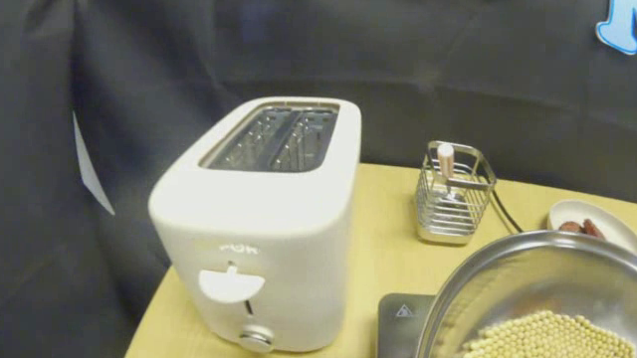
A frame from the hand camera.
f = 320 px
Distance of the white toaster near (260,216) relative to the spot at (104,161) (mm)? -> 515 millimeters
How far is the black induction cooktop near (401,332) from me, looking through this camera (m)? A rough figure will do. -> 0.20 meters
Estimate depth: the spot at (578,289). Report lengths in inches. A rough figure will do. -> 7 inches
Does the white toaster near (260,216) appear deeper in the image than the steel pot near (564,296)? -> nope
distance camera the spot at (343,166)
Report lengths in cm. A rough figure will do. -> 18 centimeters
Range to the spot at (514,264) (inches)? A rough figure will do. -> 7 inches
